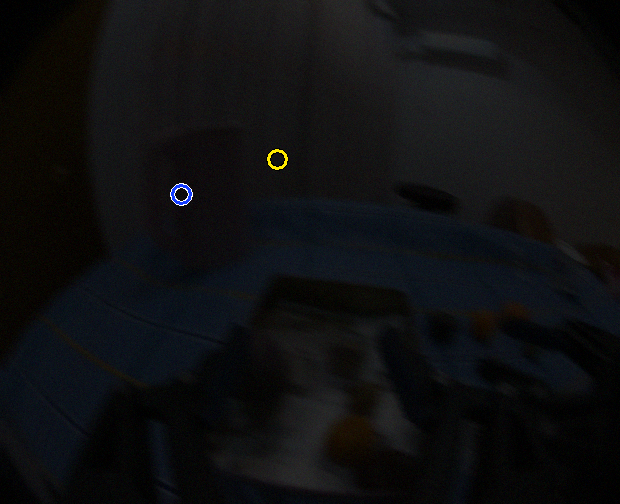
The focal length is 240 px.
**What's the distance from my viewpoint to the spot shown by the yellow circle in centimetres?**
roughly 117.9 centimeters

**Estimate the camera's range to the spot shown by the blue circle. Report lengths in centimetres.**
roughly 28.3 centimeters

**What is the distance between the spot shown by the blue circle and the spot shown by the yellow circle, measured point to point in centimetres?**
roughly 101.7 centimeters

